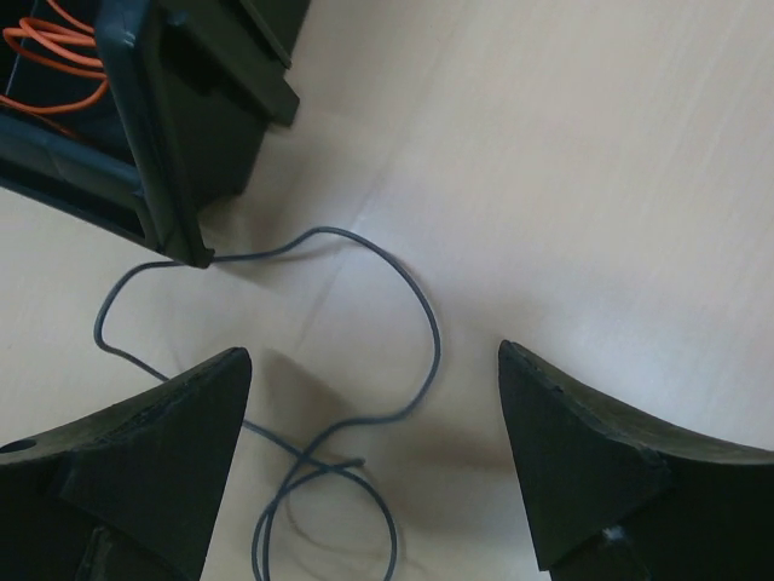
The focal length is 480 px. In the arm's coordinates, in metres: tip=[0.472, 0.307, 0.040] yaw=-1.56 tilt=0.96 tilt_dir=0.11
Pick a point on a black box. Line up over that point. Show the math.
Black box: at (200, 121)
Spot straight below the gripper: (376, 354)
Gap right in the picture ~ -0.034 m
Gap up in the picture ~ 0.059 m
Picture right, in the arm's axes = (cos(yaw), sin(yaw)) = (cos(-1.56), sin(-1.56)) = (0.011, -1.000)
Picture up, in the arm's axes = (-sin(yaw), cos(yaw)) = (1.000, 0.011)
Move = gap right * picture right + gap up * picture up = -0.034 * (0.011, -1.000) + 0.059 * (1.000, 0.011) = (0.059, 0.035) m
Goal = tip + move = (0.472, 0.307) + (0.059, 0.035) = (0.531, 0.342) m
Length of the move = sqrt(0.059**2 + 0.035**2) = 0.069 m
Lined up before moving (within 0.02 m)? 0.069 >= 0.02, so no
